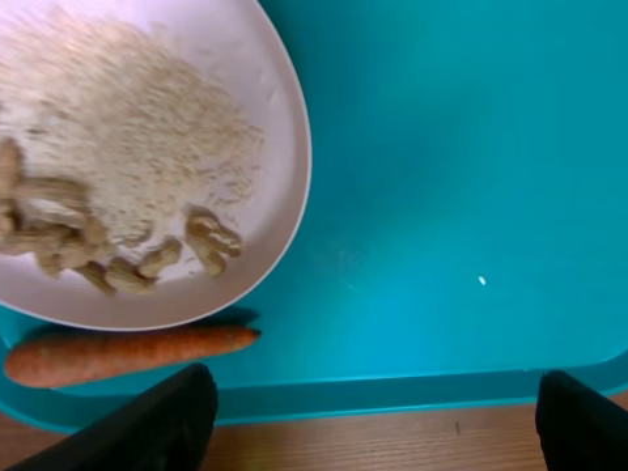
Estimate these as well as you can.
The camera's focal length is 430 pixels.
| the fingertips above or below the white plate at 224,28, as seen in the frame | below |
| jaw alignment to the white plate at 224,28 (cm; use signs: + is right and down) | -6, -7 |
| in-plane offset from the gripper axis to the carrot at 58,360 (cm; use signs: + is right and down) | -16, 8 |
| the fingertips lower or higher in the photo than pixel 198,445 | higher |
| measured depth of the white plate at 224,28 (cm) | 17 |
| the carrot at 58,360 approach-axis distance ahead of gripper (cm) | 9 |
